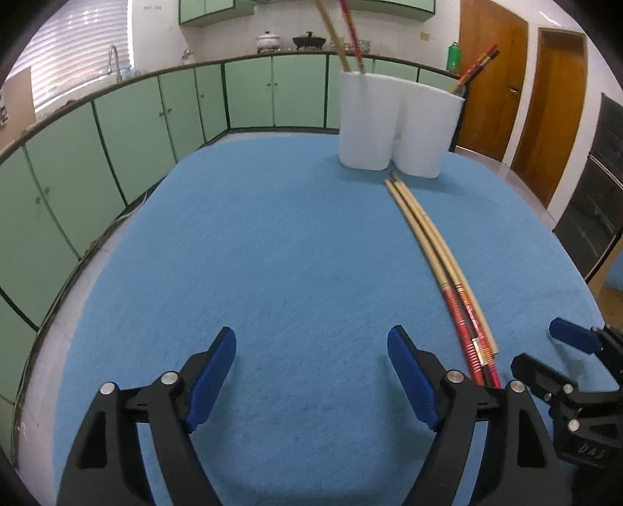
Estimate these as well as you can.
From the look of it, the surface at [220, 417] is 9.9 cm from the camera.
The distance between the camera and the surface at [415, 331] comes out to 13.5 cm.
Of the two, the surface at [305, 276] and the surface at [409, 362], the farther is the surface at [305, 276].
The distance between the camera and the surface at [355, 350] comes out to 12.8 cm.
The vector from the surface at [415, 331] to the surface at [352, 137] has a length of 22.0 cm.
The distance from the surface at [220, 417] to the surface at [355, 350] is 8.3 cm.
